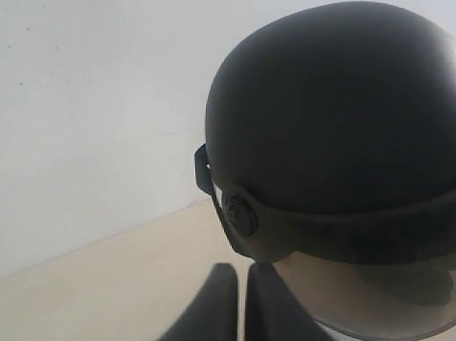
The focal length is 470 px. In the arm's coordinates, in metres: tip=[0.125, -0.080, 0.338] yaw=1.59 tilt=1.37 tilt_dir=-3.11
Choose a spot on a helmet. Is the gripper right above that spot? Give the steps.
Helmet: pixel (351, 119)
Spot straight below the gripper: below the picture
Gap right in the picture ≈ 0.053 m
Gap up in the picture ≈ 0.136 m
Picture right, in the arm's axes = (cos(yaw), sin(yaw)) = (cos(1.59), sin(1.59)) = (-0.019, 1.000)
Picture up, in the arm's axes = (-sin(yaw), cos(yaw)) = (-1.000, -0.019)
Move = gap right * picture right + gap up * picture up = 0.053 * (-0.019, 1.000) + 0.136 * (-1.000, -0.019) = (-0.137, 0.050) m
Goal = tip + move = (0.125, -0.080) + (-0.137, 0.050) = (-0.012, -0.030) m
Distance to move = sqrt((-0.137)^2 + 0.050^2) = 0.146 m
Lined up (within 0.02 m)? 0.146 >= 0.02, so no
